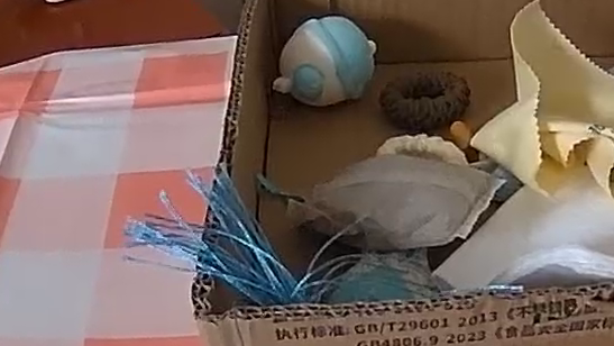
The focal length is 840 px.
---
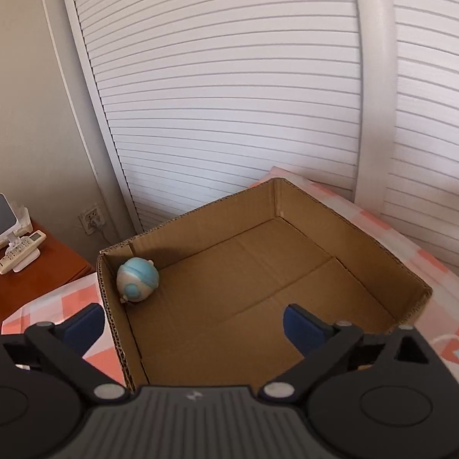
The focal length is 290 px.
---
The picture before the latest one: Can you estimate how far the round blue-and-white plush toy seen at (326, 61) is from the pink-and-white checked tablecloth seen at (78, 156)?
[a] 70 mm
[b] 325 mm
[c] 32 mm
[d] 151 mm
d
